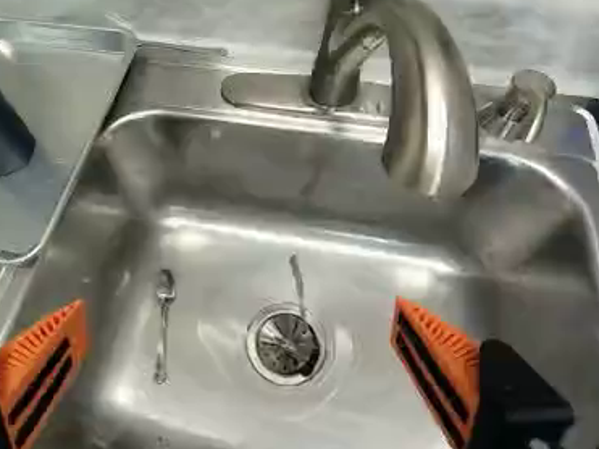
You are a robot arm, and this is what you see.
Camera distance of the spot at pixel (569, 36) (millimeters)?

around 465 mm

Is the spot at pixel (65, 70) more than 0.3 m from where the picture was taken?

yep

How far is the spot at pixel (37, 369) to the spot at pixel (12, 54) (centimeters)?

around 54 cm

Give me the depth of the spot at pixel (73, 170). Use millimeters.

around 374 mm

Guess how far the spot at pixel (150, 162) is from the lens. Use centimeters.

around 50 cm

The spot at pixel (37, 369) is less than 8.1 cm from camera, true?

nope

